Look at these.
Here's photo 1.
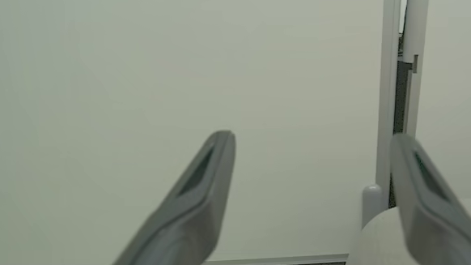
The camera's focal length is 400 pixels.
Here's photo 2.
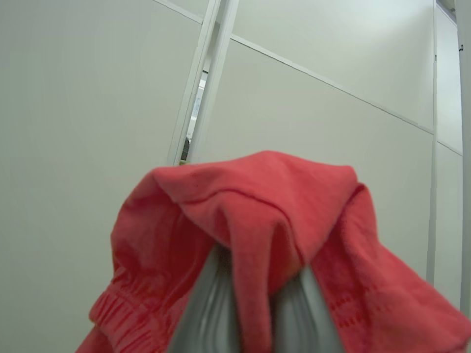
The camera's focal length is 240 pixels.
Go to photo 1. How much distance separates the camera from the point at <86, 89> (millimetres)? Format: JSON {"answer_mm": 757}
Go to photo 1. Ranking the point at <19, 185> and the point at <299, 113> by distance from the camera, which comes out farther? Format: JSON {"answer": "point at <19, 185>"}
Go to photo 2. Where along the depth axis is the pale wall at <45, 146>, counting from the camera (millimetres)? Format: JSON {"answer_mm": 502}
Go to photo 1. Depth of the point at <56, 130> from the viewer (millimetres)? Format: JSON {"answer_mm": 791}
